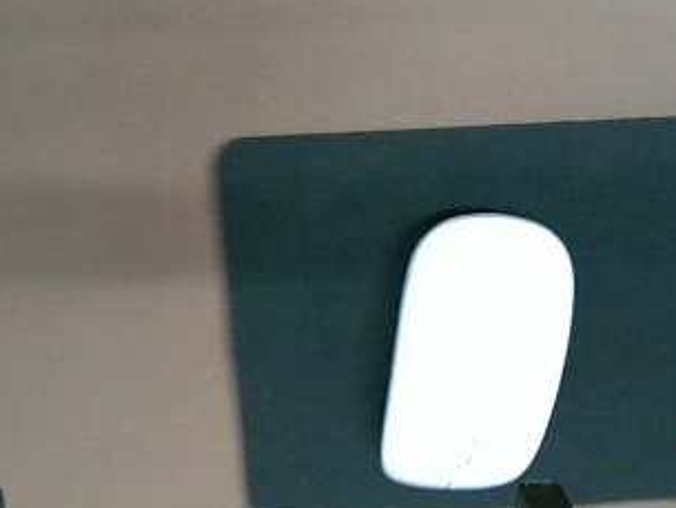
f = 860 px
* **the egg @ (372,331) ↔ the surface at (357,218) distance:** no egg in this image
